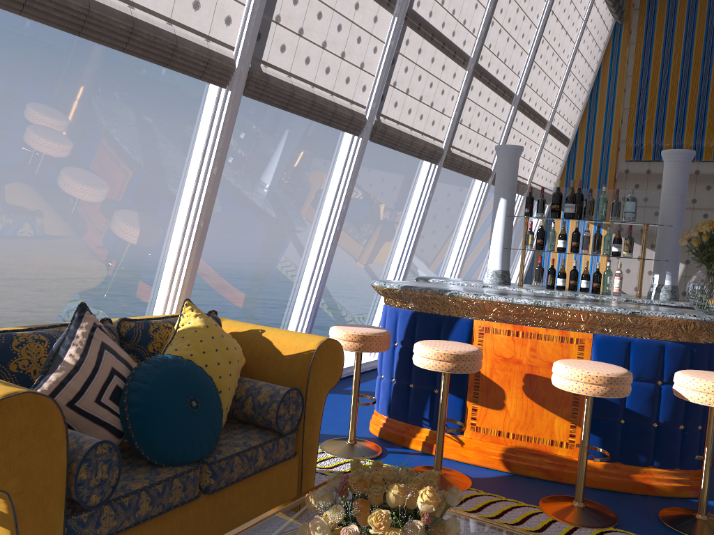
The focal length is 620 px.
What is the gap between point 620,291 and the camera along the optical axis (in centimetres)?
470

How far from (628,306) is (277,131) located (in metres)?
22.8

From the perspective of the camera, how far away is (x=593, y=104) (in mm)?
9809

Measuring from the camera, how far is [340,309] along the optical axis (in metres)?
27.5

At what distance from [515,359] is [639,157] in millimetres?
6941

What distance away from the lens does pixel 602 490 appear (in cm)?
360

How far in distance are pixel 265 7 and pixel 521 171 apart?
5.49 m

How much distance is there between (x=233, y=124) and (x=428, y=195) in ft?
9.59

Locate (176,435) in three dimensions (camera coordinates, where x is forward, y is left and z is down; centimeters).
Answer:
(230, 72, 60)

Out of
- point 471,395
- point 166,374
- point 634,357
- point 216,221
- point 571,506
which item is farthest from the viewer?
point 216,221

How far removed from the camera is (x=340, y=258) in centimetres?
2698

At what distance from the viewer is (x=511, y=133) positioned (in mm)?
7659

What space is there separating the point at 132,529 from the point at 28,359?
72cm

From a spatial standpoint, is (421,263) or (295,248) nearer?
(295,248)

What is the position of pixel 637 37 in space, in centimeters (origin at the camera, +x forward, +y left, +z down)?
(937, -405, -358)

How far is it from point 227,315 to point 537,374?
22.3 meters

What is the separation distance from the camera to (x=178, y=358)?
2.51 m

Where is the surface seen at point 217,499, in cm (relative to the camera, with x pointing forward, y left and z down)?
(245, 61, 90)

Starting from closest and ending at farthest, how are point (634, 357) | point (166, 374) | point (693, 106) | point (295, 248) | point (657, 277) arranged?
point (166, 374), point (634, 357), point (657, 277), point (693, 106), point (295, 248)

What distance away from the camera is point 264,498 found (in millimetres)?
2710

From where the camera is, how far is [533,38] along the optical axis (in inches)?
285

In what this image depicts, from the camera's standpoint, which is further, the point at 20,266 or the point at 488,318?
the point at 20,266

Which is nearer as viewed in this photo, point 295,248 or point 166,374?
point 166,374
